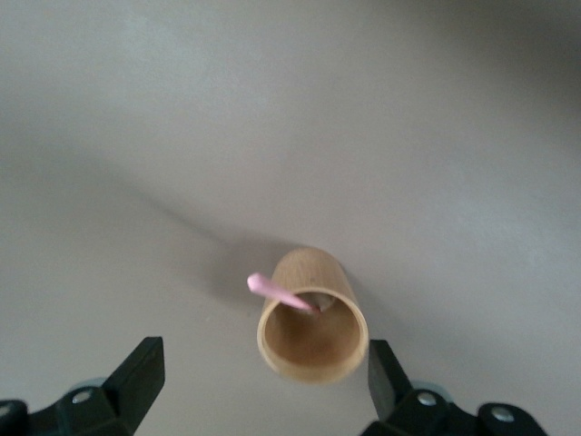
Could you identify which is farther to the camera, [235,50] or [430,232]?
[430,232]

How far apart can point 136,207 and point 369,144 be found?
25.4cm

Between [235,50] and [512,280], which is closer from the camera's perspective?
[235,50]

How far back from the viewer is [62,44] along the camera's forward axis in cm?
34.8

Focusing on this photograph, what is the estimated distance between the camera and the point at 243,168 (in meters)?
0.364

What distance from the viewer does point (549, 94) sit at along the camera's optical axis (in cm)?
34.6

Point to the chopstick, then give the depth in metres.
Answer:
(281, 295), 0.253 metres

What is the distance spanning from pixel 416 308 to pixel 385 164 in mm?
161

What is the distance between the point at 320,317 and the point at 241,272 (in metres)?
0.096

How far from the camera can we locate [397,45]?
1.122ft

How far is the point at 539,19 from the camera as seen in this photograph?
33.5 centimetres

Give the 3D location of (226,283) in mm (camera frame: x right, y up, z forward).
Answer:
(-73, -71, 385)

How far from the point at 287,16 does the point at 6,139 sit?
1.039 feet

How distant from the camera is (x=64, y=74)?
0.353 metres

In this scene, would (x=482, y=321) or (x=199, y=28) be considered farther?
(x=482, y=321)

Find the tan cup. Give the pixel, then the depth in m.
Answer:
[314,318], 0.367 m

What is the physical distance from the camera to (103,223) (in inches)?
14.85

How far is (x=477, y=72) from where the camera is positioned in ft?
1.130

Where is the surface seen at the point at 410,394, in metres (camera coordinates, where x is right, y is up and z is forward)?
(0.037, -0.054, 0.108)
